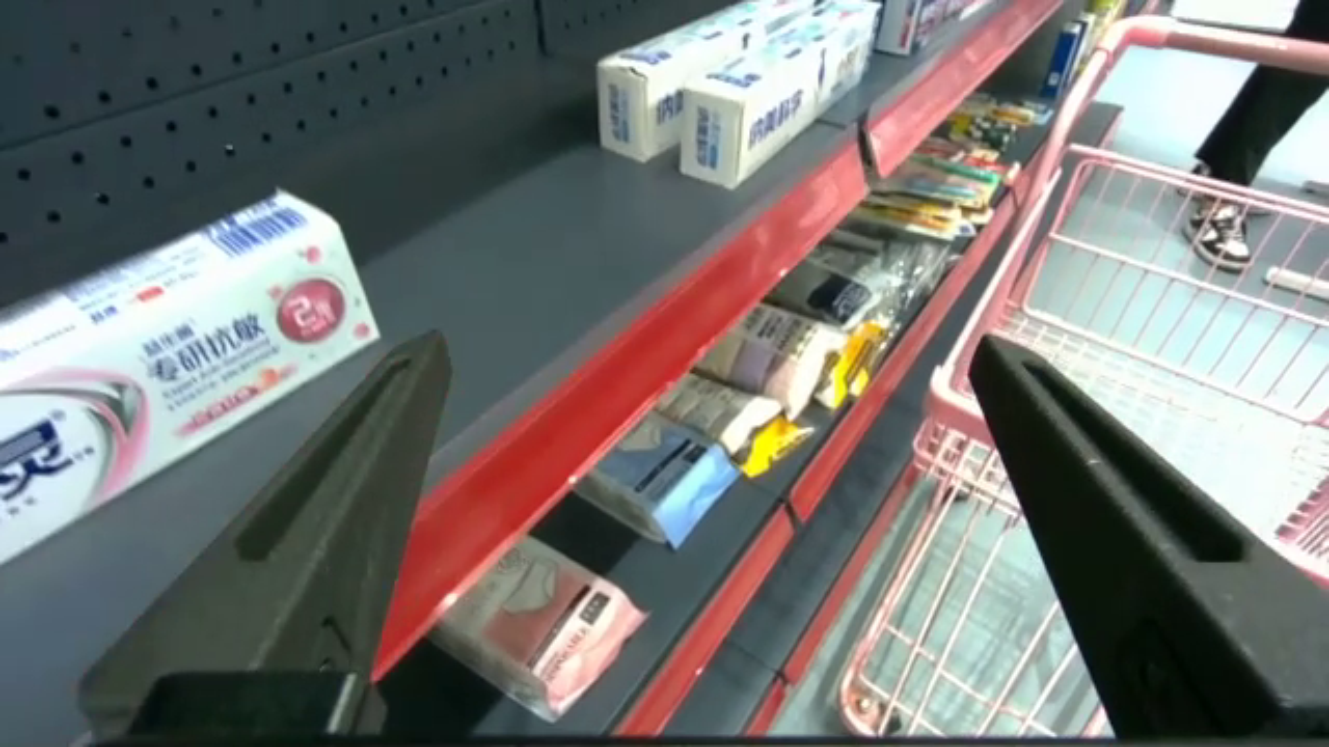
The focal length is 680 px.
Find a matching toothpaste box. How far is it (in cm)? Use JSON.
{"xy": [177, 364], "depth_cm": 23.9}
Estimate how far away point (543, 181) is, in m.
0.408
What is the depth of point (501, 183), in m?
0.409
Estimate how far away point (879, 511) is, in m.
1.212
